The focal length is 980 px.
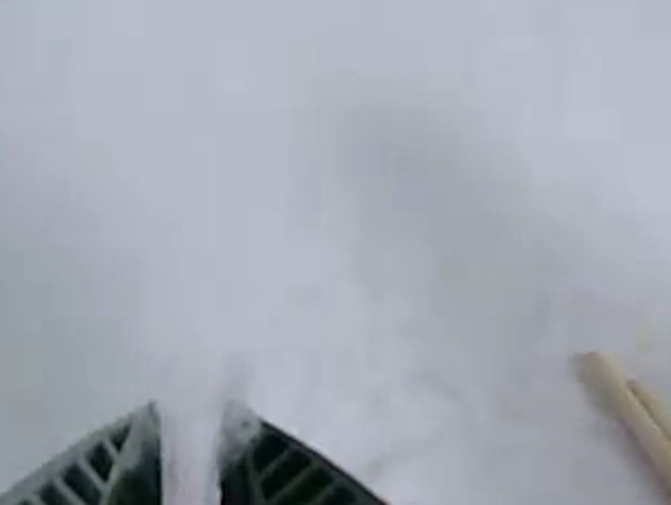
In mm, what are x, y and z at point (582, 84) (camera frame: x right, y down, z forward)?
(67, -46, 280)

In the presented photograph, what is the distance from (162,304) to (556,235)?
3.97 inches

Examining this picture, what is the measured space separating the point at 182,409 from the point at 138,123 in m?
0.078

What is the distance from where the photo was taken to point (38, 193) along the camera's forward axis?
0.241m

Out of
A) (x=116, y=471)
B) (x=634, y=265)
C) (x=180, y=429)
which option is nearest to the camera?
(x=116, y=471)

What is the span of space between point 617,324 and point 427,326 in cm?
4.7

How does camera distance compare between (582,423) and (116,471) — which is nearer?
(116,471)

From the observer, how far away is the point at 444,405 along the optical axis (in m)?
0.234

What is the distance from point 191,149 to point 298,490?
0.496 ft

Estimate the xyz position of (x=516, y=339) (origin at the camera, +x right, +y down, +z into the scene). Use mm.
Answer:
(43, 21, 244)

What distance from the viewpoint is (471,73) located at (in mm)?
276

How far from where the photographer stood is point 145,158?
25.0cm

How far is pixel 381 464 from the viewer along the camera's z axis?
22.6 cm

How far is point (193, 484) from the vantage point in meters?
0.216

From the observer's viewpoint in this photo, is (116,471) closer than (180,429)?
Yes

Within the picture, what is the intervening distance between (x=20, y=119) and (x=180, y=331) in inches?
2.83

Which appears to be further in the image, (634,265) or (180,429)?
(634,265)

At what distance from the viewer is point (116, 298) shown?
0.232 metres

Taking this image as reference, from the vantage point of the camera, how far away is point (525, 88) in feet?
0.908

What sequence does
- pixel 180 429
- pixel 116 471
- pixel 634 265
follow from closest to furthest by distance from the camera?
pixel 116 471 < pixel 180 429 < pixel 634 265

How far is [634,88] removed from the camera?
0.923 ft

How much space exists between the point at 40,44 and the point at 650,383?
177 mm

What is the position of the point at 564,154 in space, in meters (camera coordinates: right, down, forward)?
(0.060, -0.026, 0.269)
